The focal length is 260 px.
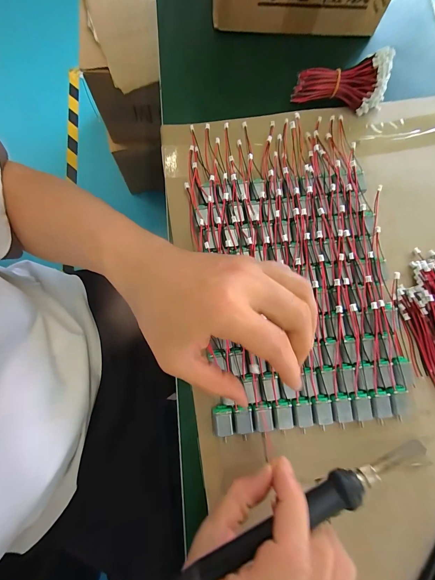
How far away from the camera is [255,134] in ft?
1.08

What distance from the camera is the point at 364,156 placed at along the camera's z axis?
1.066 feet

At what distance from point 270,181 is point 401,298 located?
196 mm

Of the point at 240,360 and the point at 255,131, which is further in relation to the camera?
the point at 255,131

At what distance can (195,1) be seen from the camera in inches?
16.28

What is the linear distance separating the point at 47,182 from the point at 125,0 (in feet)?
2.33

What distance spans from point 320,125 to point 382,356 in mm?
285

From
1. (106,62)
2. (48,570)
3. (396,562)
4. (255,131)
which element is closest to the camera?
(396,562)

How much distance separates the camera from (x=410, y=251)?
12.01 inches

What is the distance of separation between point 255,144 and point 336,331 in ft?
0.81

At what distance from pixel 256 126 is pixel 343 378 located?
1.028ft

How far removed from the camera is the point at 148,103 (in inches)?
28.82

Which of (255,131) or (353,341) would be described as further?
(255,131)

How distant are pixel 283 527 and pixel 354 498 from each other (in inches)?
2.03

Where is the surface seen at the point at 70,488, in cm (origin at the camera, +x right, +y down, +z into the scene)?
(-19.6, 26.4, 33.3)

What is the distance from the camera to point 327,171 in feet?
1.01

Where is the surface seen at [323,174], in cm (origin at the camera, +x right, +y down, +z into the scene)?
(12.4, -13.4, 30.7)

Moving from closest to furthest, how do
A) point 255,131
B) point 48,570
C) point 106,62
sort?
point 255,131, point 106,62, point 48,570

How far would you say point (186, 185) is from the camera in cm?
30.2

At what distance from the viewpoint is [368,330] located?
0.27 meters

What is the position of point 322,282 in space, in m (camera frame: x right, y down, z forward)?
(0.112, -0.007, 0.279)

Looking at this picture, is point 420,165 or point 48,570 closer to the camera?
point 420,165

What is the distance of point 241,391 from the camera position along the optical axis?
0.19 metres
